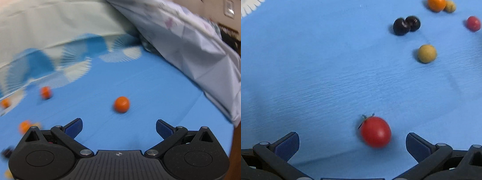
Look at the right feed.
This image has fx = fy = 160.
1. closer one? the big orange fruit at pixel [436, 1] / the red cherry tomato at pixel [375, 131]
The red cherry tomato is closer to the camera.
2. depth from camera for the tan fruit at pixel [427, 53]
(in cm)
20.6 centimeters.
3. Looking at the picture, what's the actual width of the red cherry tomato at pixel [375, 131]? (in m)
I'd say 0.037 meters.
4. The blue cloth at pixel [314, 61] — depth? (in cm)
I'd say 22.2 centimeters.
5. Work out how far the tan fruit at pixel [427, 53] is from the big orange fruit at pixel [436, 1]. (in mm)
About 134 millimeters, straight-line.
